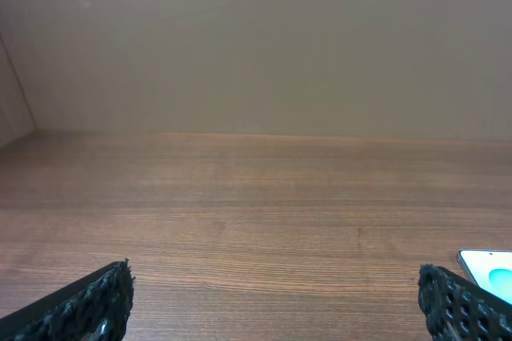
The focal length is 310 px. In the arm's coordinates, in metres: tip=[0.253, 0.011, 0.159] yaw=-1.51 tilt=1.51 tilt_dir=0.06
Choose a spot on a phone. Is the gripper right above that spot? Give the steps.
Phone: pixel (502, 271)
Where the gripper would land: below the picture
Gap right in the picture ≈ 0.228 m
Gap up in the picture ≈ 0.156 m
Picture right, in the arm's axes = (cos(yaw), sin(yaw)) = (cos(-1.51), sin(-1.51)) = (0.061, -0.998)
Picture up, in the arm's axes = (-sin(yaw), cos(yaw)) = (0.998, 0.061)
Move = gap right * picture right + gap up * picture up = 0.228 * (0.061, -0.998) + 0.156 * (0.998, 0.061) = (0.170, -0.218) m
Goal = tip + move = (0.253, 0.011) + (0.170, -0.218) = (0.423, -0.207) m
Distance to move = sqrt(0.170^2 + (-0.218)^2) = 0.276 m
Lined up (within 0.02 m)? 0.276 >= 0.02, so no
